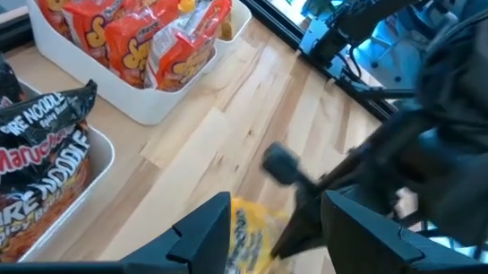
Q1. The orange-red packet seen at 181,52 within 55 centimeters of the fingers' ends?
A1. yes

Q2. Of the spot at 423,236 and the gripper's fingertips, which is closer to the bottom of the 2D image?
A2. the spot at 423,236

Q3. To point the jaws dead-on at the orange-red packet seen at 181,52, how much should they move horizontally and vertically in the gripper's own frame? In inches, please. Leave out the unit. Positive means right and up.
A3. (-3.1, 2.1)

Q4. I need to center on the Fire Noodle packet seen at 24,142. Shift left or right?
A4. left

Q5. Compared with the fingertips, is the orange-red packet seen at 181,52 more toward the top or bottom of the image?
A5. top

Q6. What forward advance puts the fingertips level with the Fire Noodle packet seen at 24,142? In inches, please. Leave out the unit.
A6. 3.7

